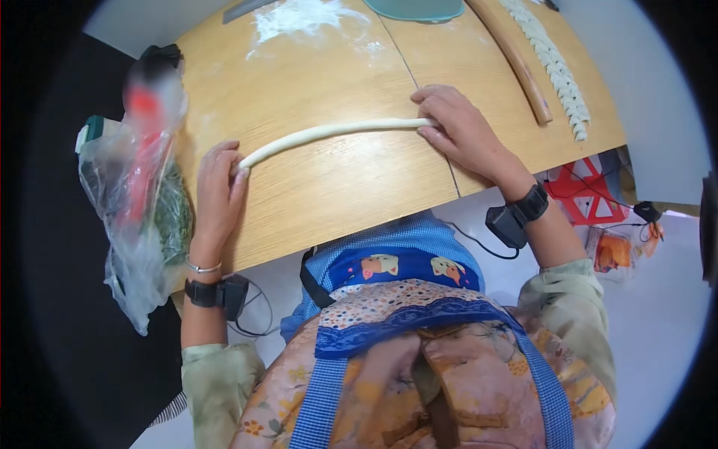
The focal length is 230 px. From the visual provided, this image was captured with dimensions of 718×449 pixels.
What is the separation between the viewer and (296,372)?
175 mm

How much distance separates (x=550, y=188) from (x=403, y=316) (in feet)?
3.92

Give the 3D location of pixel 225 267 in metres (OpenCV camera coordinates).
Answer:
(-0.229, 0.060, 0.313)

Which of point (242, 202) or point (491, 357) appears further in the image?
point (242, 202)

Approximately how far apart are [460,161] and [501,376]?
0.24 meters

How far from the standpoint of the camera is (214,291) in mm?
266

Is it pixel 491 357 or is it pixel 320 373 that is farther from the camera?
pixel 320 373

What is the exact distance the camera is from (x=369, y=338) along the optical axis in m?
0.20

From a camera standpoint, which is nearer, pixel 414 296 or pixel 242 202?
pixel 414 296

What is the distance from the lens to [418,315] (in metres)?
0.21

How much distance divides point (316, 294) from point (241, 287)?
13.9 centimetres

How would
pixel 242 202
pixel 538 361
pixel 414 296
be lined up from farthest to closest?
1. pixel 242 202
2. pixel 414 296
3. pixel 538 361

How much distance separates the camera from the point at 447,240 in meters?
0.47

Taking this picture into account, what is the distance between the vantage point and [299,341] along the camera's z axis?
8.19 inches

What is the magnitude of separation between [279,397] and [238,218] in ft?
0.83

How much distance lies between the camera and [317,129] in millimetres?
288

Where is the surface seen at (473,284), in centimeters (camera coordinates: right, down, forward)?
(19.5, 10.3, 39.3)

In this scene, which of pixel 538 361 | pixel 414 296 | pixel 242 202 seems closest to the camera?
pixel 538 361

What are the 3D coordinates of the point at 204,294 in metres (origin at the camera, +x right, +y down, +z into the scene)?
(-0.229, 0.090, 0.253)

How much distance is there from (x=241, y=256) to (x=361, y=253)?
21.0cm

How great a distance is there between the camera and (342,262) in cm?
41.4

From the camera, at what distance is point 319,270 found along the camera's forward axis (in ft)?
1.34

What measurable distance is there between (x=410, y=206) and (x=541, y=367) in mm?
248
